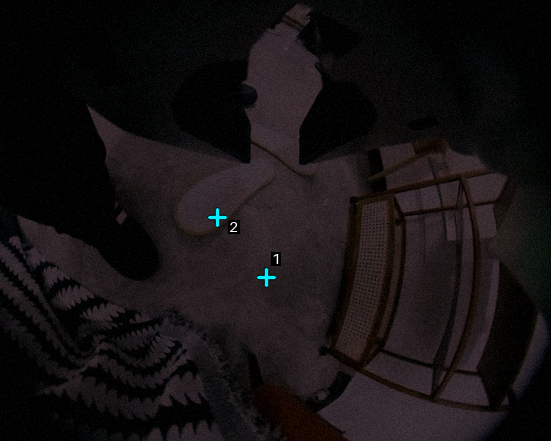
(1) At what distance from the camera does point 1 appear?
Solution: 31.7 cm
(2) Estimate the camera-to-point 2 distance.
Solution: 26.0 cm
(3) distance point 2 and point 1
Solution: 18.8 cm
